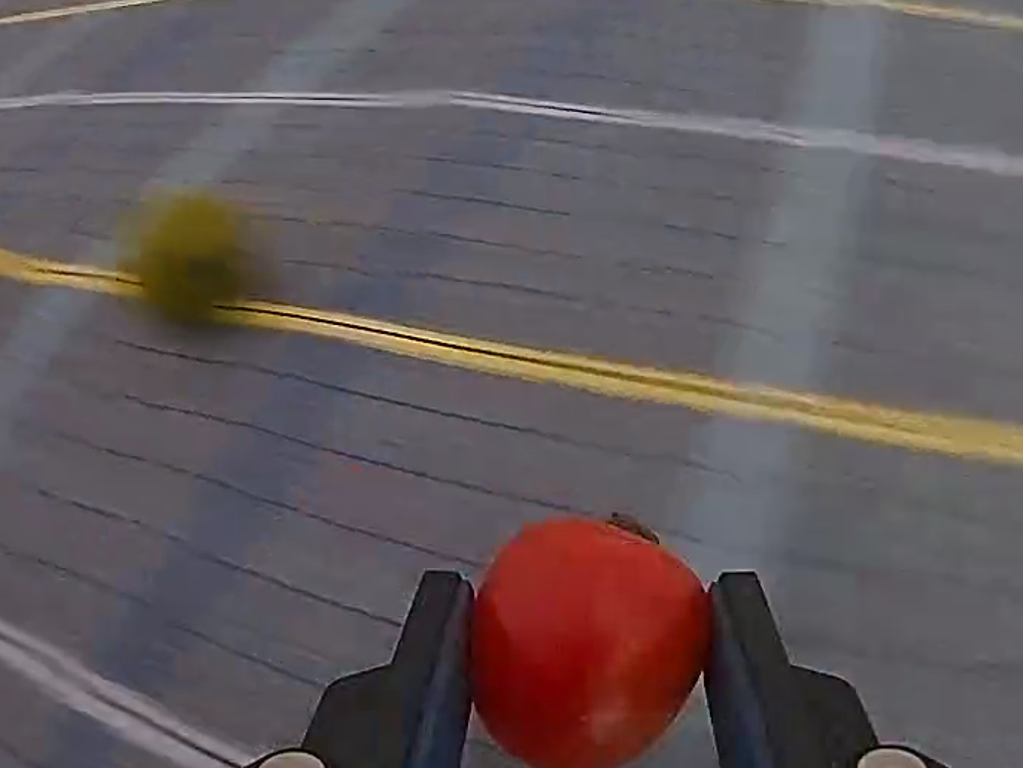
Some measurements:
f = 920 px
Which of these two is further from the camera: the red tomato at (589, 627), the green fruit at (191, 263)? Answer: the green fruit
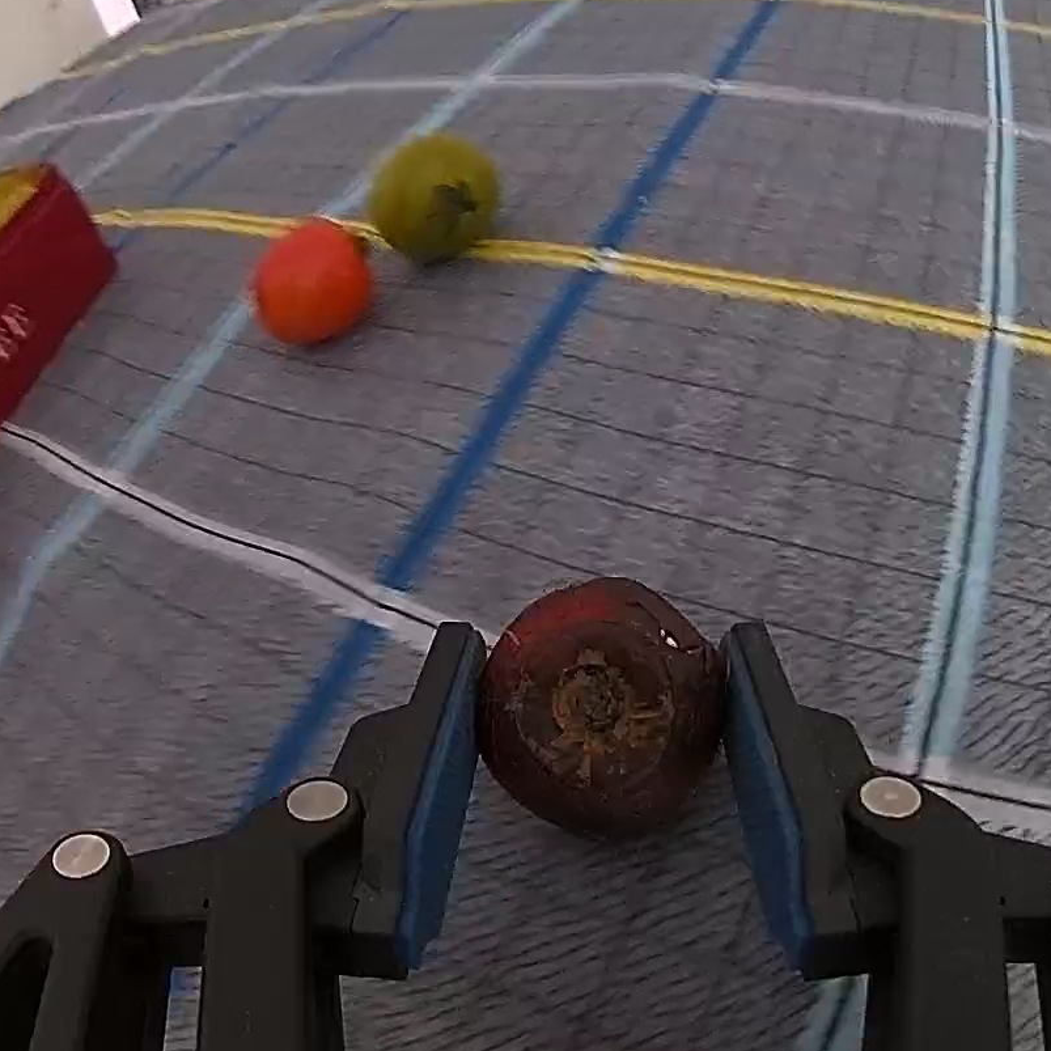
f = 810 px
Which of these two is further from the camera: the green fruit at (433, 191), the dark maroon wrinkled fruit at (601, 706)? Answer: the green fruit
